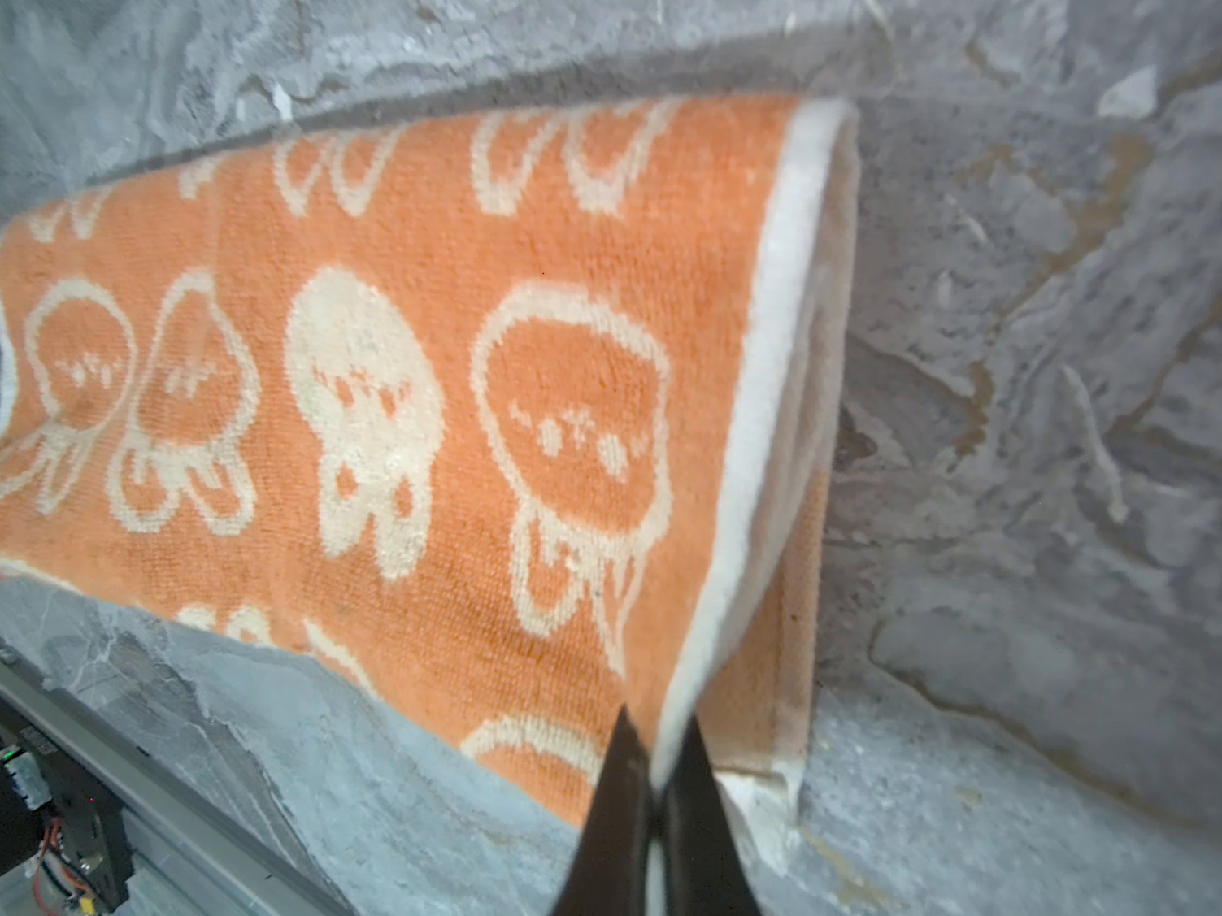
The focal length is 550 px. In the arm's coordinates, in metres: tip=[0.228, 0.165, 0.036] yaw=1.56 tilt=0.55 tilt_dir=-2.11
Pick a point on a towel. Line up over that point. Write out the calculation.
Towel: pixel (420, 385)
Spot straight below the gripper: (703, 648)
Gap right in the picture ≈ -0.057 m
Gap up in the picture ≈ 0.051 m
Picture right, in the arm's axes = (cos(yaw), sin(yaw)) = (cos(1.56), sin(1.56)) = (0.011, 1.000)
Picture up, in the arm's axes = (-sin(yaw), cos(yaw)) = (-1.000, 0.011)
Move = gap right * picture right + gap up * picture up = -0.057 * (0.011, 1.000) + 0.051 * (-1.000, 0.011) = (-0.052, -0.056) m
Goal = tip + move = (0.228, 0.165) + (-0.052, -0.056) = (0.176, 0.109) m
Length of the move = sqrt((-0.052)^2 + (-0.056)^2) = 0.076 m
Lined up before the move (within 0.02 m)? 0.076 >= 0.02, so no
